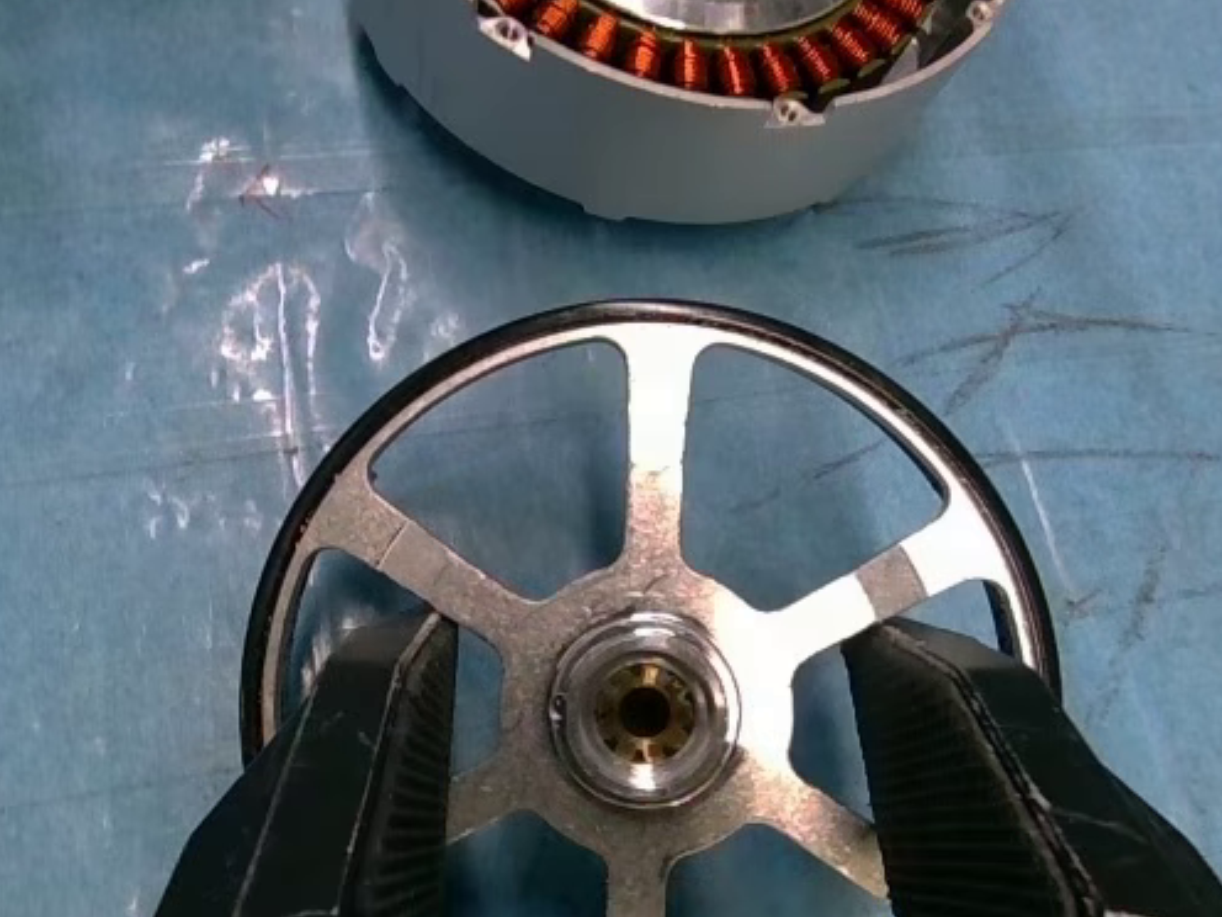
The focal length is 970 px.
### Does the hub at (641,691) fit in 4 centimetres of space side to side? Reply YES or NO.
YES

